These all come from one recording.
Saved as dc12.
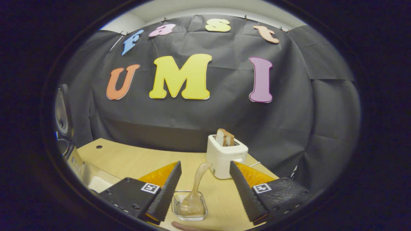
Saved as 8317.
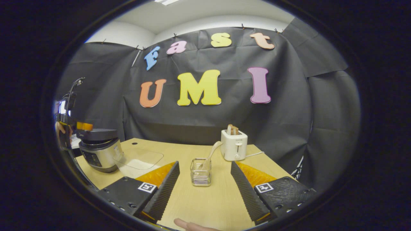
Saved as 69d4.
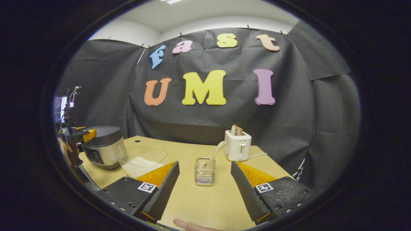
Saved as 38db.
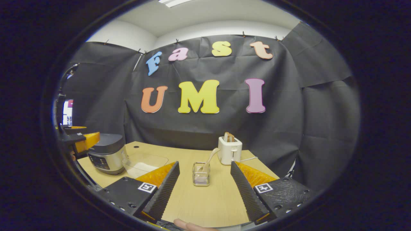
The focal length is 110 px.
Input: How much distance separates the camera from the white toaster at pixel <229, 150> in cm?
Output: Depth: 56 cm.
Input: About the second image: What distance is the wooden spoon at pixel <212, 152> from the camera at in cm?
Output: Roughly 38 cm from the viewpoint.
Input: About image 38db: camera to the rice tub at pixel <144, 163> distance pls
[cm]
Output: It's about 51 cm away.
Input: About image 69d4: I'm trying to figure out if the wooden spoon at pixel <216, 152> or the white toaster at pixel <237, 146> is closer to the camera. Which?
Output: The wooden spoon sits closer.
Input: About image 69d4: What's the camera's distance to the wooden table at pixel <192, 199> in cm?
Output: 24 cm from the camera.
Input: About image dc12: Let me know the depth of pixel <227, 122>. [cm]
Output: Pixel <227, 122> sits about 53 cm away.
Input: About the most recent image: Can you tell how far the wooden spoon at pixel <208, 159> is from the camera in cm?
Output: I'd estimate 44 cm.
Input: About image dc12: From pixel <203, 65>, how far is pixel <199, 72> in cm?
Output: I get 5 cm.
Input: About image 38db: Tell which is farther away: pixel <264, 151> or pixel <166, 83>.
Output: It's pixel <166, 83>.
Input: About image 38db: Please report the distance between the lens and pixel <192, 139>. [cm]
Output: That's 85 cm.
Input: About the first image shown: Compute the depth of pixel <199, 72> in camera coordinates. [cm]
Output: It's 49 cm away.
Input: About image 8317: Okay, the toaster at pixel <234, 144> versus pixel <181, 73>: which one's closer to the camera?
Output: It's the toaster at pixel <234, 144>.
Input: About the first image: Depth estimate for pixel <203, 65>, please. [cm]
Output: Maybe 48 cm.
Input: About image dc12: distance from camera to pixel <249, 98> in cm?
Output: About 48 cm.
